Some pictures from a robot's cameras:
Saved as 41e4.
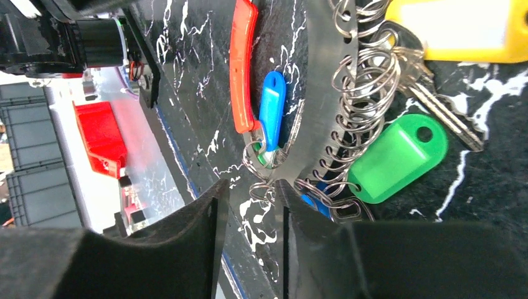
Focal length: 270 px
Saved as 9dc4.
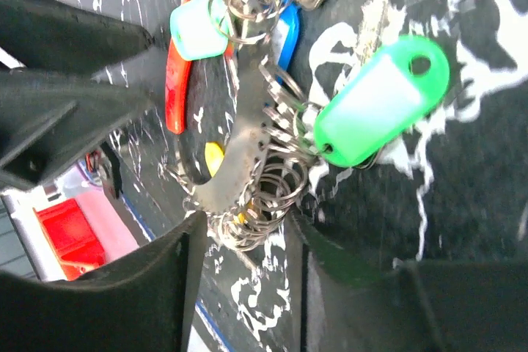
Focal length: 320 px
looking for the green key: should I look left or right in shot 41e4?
right

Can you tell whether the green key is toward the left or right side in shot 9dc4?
right

